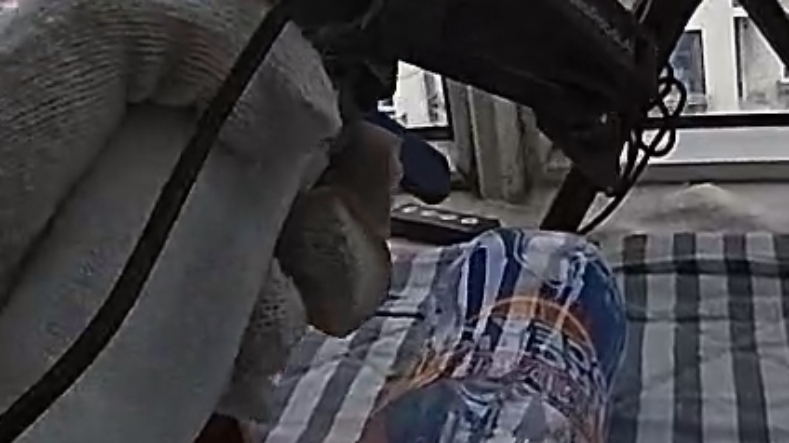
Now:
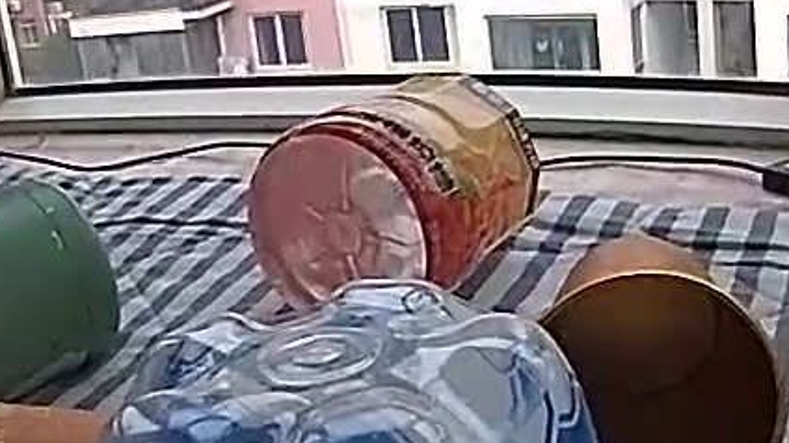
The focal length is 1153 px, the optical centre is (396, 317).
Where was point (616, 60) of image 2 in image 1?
hidden
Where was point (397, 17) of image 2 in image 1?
hidden
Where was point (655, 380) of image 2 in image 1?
hidden
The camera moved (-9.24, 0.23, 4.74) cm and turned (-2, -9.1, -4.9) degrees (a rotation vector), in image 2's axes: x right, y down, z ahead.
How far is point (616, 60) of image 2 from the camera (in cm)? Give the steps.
In image 1: hidden, so can't triangulate
Depth ≈ 69.6 cm
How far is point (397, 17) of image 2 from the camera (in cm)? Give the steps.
In image 1: hidden, so can't triangulate
Depth ≈ 74.9 cm
